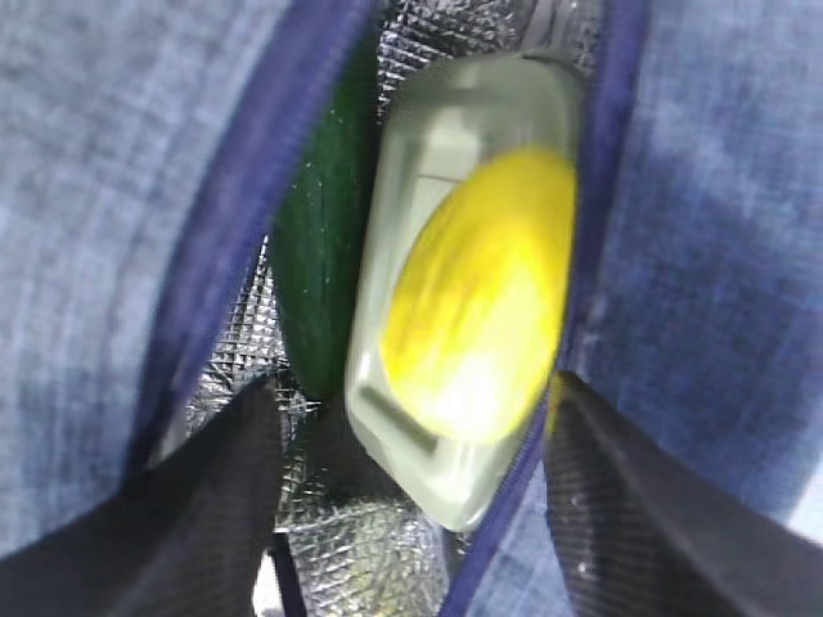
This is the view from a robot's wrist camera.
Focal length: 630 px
fingertip distance (the cucumber) (cm)	9.7
